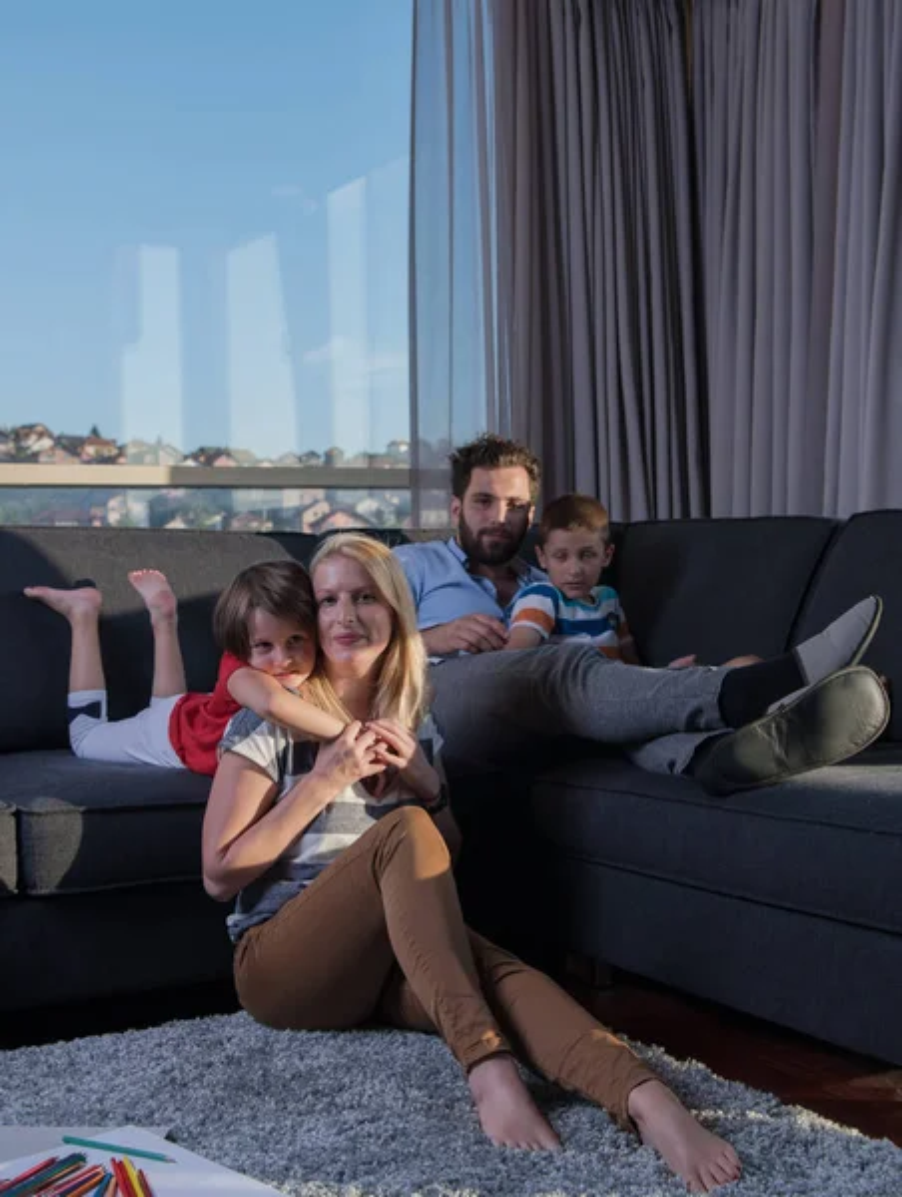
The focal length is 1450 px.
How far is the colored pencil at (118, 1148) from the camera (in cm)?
148.5
